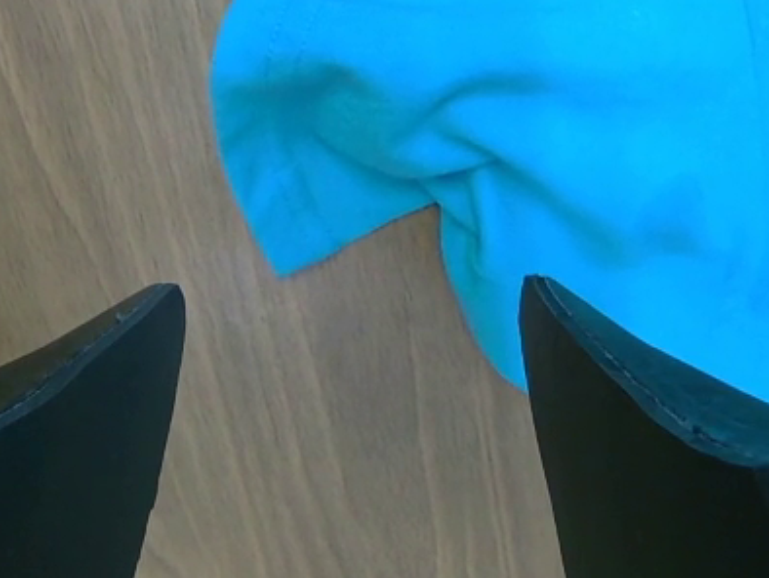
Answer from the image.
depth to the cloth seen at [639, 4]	7 in
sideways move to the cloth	3 in right
